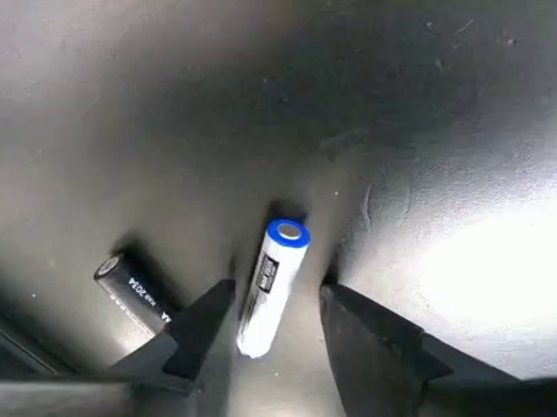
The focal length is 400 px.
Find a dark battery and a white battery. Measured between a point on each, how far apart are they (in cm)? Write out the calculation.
Dark battery: at (138, 293), depth ≈ 10.8 cm
White battery: at (285, 243), depth ≈ 9.1 cm
Difference in the image plane ≈ 4.1 cm
Depth difference = 10.8 - 9.1 = 1.7 cm
Total distance = sqrt(difference in the image plane^2 + depth difference^2) = sqrt(4.1^2 + 1.7^2) = 4.4 cm
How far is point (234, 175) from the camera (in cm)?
9.5
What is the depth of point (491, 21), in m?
0.068
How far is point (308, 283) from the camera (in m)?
0.113
